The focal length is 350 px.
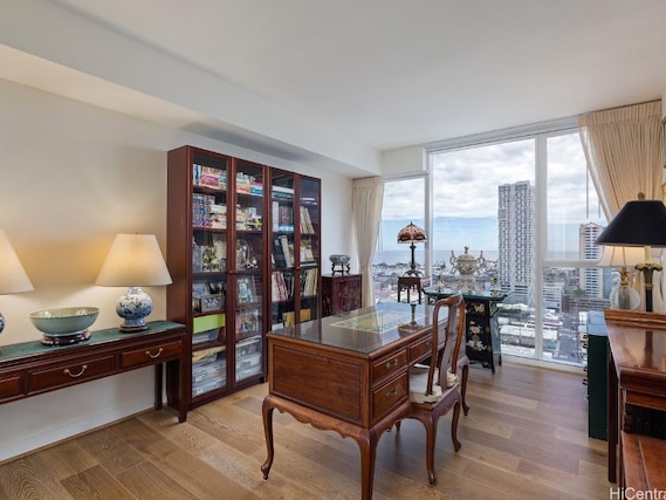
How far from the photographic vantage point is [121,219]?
8.83 ft

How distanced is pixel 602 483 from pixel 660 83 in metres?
3.05

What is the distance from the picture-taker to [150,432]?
2469mm

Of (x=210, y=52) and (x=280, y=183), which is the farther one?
(x=280, y=183)

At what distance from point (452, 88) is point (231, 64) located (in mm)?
1809

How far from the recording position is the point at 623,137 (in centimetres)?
325

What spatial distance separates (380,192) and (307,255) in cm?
160

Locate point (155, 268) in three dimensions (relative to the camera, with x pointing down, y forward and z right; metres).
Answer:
(0.13, 2.50, -1.28)

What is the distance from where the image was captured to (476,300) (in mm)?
3659

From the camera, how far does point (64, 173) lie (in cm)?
240

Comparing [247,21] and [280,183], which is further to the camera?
[280,183]

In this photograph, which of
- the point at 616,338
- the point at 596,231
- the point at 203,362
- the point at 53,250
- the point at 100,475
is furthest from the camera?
the point at 596,231

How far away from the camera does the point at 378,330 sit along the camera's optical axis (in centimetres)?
205

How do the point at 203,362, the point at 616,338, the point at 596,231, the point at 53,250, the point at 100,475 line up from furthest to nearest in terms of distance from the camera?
1. the point at 596,231
2. the point at 203,362
3. the point at 53,250
4. the point at 100,475
5. the point at 616,338

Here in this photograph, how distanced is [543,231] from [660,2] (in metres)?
2.26

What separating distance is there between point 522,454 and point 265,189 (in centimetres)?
289

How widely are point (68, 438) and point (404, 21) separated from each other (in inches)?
137

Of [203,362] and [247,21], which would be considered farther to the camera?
[203,362]

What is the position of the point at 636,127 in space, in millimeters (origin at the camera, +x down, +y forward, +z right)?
(-1122, 3199, 2767)

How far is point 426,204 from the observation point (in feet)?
15.1

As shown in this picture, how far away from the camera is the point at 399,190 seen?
4.91m

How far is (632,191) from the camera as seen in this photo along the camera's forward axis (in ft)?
10.6

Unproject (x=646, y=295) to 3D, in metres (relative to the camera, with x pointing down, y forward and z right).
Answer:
(0.32, 2.49, 2.23)
